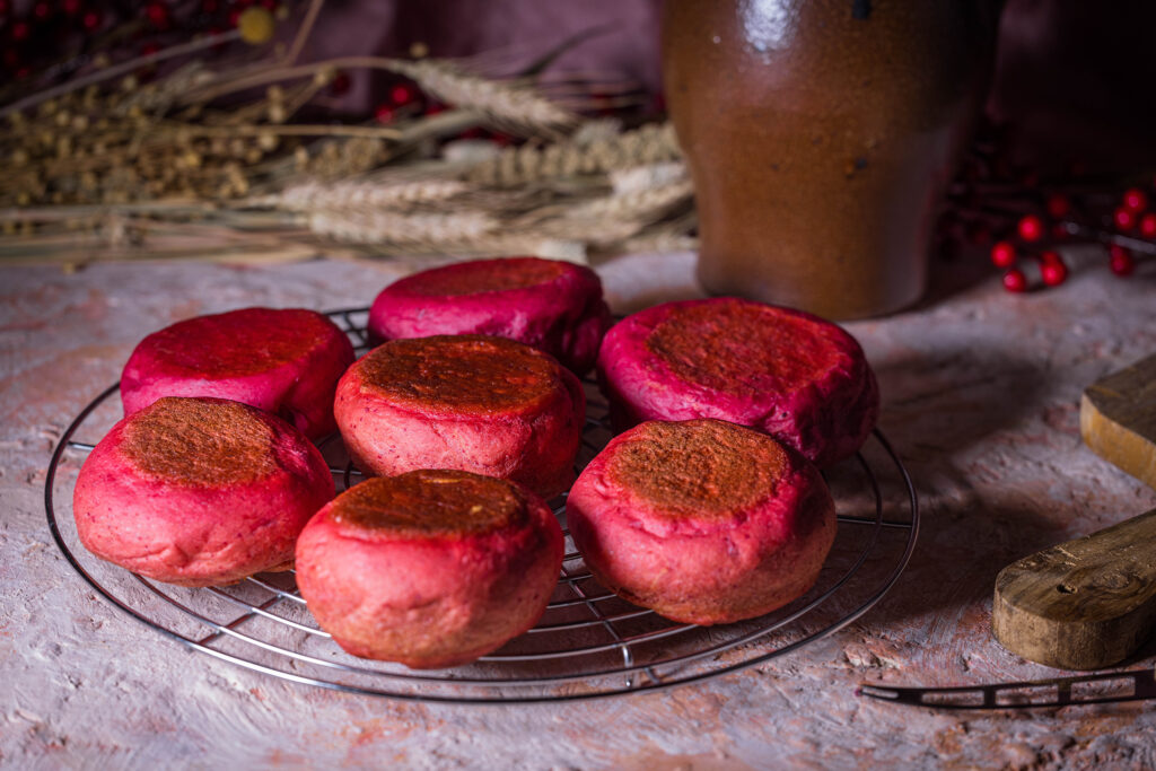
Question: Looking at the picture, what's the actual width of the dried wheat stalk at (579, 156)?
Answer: approximately 0.6 inches

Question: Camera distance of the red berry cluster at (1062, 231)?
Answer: approximately 30.1 inches

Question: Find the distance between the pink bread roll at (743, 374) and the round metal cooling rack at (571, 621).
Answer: approximately 4.3 inches

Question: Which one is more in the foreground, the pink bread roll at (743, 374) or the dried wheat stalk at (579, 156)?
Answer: the pink bread roll

